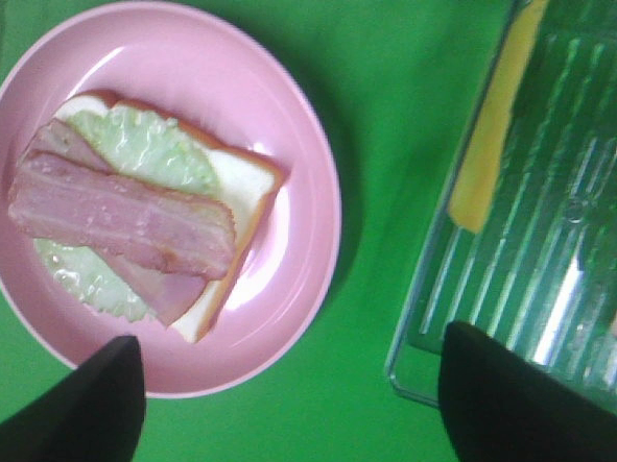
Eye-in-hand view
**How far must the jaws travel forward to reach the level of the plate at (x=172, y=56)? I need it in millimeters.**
Around 198 mm to go.

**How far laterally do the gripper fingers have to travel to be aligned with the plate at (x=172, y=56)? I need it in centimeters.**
I'd say 5.5 cm left.

